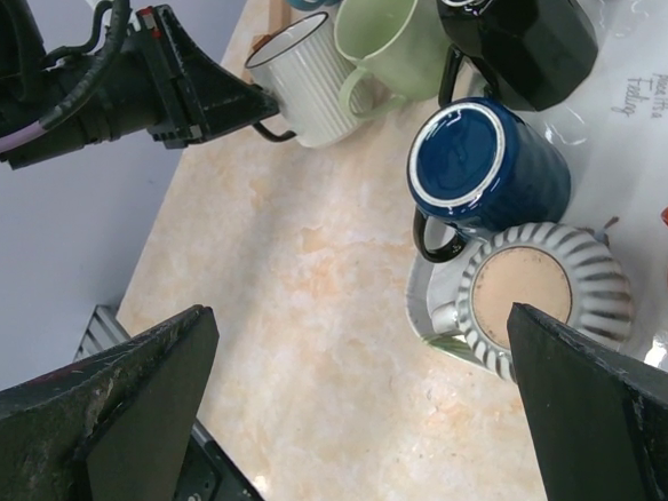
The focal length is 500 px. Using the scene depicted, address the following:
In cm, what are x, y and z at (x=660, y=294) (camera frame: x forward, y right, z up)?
(28.9, 20.2, -2.7)

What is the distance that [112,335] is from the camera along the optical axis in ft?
2.464

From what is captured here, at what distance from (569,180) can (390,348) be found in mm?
197

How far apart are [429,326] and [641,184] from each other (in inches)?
7.21

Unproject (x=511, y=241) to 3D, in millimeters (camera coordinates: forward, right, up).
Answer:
(284, 105, 5)

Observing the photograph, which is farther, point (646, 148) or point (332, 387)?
point (332, 387)

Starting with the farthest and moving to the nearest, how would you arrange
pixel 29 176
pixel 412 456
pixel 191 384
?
pixel 29 176 → pixel 412 456 → pixel 191 384

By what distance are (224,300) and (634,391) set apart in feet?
1.785

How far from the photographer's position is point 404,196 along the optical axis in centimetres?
44.8

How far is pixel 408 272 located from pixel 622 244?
0.172 meters

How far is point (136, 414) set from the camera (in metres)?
0.102

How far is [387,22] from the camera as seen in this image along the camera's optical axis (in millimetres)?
443

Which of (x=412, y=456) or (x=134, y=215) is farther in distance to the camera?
(x=134, y=215)

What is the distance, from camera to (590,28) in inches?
13.33

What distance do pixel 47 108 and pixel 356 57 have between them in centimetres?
23.1

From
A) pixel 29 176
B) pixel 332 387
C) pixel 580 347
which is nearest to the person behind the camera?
pixel 580 347

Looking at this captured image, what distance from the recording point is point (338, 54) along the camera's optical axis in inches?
16.71

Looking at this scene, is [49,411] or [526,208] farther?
[526,208]

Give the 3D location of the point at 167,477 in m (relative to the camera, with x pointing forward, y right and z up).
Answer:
(0.118, -0.038, -0.053)

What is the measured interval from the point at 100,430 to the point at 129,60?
331mm

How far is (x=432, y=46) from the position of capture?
0.389 m

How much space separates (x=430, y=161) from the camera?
1.063 ft

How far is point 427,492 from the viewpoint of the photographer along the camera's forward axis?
0.370m
